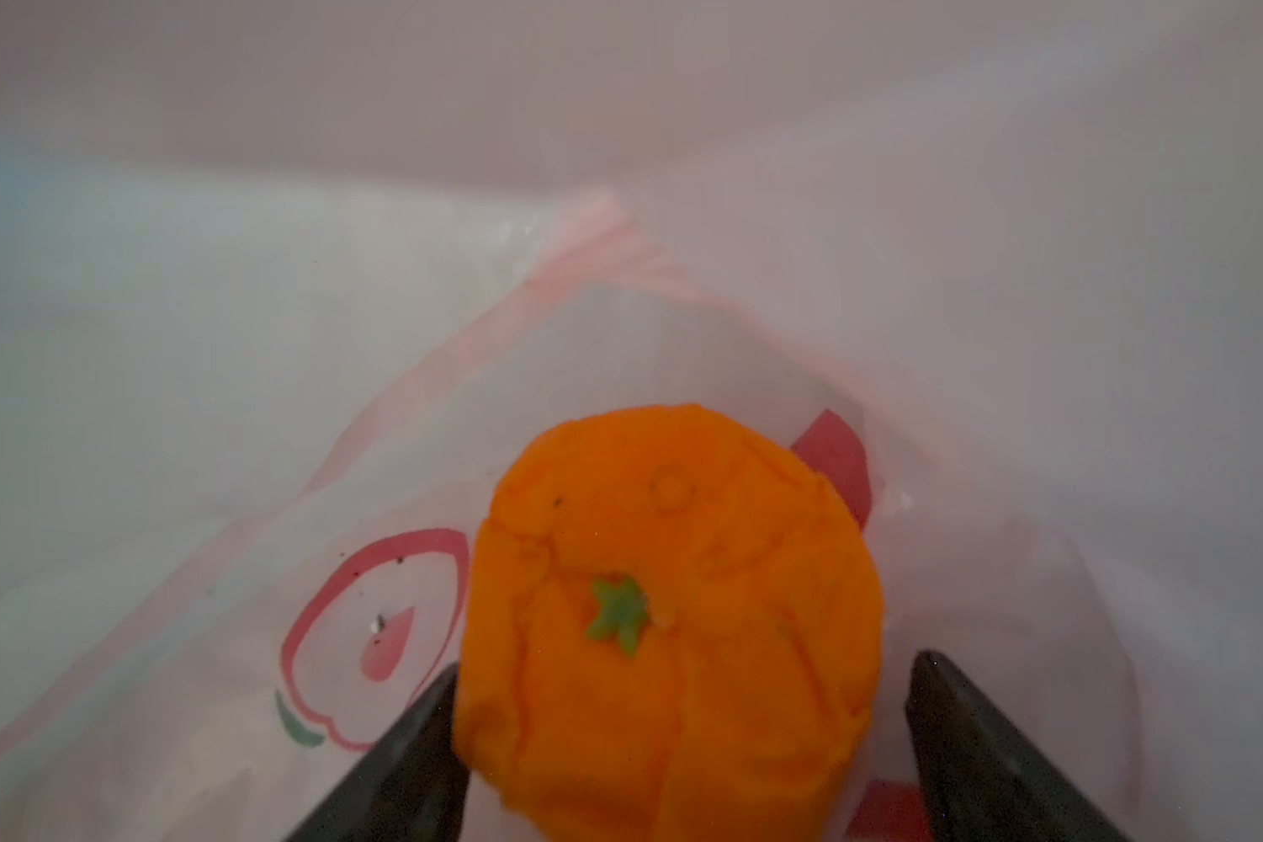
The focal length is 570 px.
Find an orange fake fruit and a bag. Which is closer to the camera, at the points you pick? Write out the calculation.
Orange fake fruit: at (671, 650), depth ≈ 7.4 cm
Bag: at (1024, 131), depth ≈ 14.7 cm
Compare the depths: 7.4 < 14.7
Closer to the camera: orange fake fruit
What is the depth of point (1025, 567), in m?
0.107
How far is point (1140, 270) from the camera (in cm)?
12.4
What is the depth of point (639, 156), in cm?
18.2
